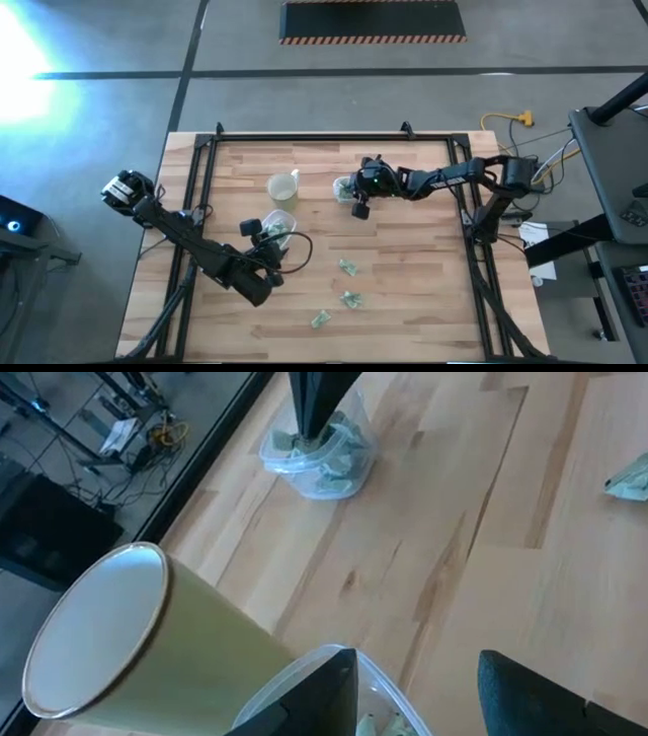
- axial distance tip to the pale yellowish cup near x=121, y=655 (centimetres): 6.9
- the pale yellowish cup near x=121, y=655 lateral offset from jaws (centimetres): left 13.3
